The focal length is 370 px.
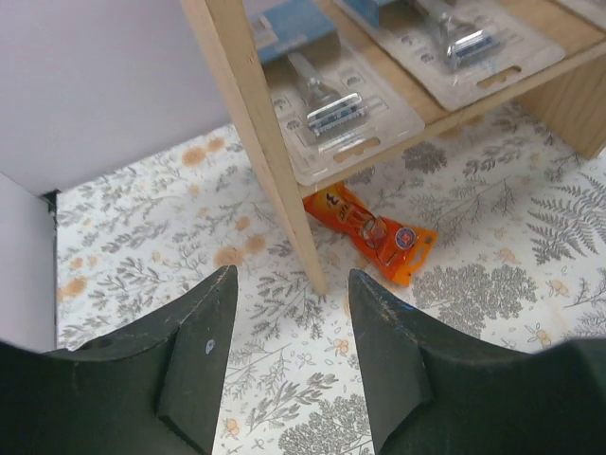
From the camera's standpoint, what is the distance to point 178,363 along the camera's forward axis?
0.252 feet

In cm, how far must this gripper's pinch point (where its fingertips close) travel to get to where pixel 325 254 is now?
32.4

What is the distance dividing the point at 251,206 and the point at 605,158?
1.520 feet

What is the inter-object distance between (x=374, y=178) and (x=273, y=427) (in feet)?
1.089

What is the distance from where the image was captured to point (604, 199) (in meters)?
0.439

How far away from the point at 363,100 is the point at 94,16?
36.7 cm

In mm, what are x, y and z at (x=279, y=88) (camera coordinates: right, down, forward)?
(-13, -119, 311)

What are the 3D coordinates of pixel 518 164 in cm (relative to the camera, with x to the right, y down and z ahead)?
(29.2, -8.7, 48.3)

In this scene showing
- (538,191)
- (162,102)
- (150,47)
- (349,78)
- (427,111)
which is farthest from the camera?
(162,102)

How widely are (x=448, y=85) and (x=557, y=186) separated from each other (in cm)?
28.3

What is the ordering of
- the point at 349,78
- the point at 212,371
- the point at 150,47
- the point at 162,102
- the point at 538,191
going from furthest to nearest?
the point at 162,102, the point at 150,47, the point at 538,191, the point at 349,78, the point at 212,371

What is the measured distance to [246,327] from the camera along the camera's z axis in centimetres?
44.3

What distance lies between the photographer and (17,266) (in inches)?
20.12

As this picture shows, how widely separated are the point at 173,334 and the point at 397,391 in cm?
4.9

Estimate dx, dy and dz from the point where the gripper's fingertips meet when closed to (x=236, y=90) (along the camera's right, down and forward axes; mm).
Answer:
(-30, -93, 49)

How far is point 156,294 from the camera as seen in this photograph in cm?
48.7

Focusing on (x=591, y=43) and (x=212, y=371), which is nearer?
(x=212, y=371)

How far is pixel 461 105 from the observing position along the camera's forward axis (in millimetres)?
268

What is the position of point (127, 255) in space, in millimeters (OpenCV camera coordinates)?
(-239, 35, 526)

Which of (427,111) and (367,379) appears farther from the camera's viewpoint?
(427,111)

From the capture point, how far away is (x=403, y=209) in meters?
0.482

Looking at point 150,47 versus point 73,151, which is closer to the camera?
point 150,47

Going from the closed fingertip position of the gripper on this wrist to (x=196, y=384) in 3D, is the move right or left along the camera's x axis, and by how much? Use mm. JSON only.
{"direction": "left", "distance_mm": 23}

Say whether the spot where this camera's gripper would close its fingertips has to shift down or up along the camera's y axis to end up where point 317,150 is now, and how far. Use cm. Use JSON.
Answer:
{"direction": "up", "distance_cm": 7.7}

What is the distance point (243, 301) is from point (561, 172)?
1.421 ft

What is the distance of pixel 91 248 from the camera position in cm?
54.4

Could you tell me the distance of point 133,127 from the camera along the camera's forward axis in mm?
573
